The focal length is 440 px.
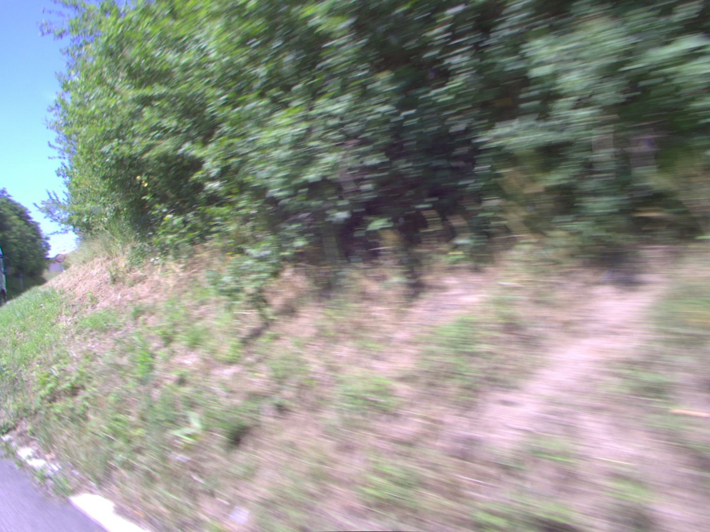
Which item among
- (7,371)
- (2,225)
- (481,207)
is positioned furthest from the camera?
(2,225)

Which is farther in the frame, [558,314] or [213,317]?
[213,317]

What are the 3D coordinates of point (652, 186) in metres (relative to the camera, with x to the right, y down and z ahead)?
(1.84, -0.47, 2.65)

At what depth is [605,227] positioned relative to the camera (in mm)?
2613

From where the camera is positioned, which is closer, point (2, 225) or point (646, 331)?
point (646, 331)

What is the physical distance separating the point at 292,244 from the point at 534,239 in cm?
195

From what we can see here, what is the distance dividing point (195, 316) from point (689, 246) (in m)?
4.30

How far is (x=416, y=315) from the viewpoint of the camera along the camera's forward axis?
3.14 m

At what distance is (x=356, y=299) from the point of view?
3.50m

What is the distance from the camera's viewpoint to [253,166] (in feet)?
14.4

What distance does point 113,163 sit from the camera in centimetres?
694

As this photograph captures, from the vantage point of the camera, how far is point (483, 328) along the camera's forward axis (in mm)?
2582

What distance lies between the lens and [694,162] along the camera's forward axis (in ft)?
8.40

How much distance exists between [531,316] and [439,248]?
125 cm

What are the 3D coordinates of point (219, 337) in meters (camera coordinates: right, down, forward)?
(-1.19, 0.61, 3.85)

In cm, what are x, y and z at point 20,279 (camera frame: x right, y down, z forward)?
(-4441, 181, 5917)

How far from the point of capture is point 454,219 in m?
3.78

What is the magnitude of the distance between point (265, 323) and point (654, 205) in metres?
3.05

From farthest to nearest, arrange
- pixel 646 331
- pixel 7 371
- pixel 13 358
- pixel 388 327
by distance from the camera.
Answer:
pixel 13 358, pixel 7 371, pixel 388 327, pixel 646 331

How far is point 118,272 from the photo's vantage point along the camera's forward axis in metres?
7.75

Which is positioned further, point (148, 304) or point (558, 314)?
point (148, 304)

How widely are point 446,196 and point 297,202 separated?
1.39 meters

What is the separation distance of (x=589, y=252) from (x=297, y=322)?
2.29 m
